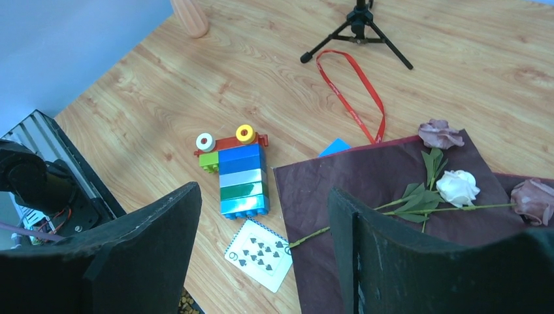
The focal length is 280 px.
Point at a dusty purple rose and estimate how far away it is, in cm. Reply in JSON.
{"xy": [439, 137], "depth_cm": 36.2}
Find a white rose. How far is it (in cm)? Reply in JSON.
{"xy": [456, 188], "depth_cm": 32.8}
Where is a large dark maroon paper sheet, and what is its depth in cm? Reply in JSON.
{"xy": [372, 170], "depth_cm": 37.9}
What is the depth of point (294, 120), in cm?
47.3
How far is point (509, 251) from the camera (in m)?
0.037
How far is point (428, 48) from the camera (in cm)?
47.4
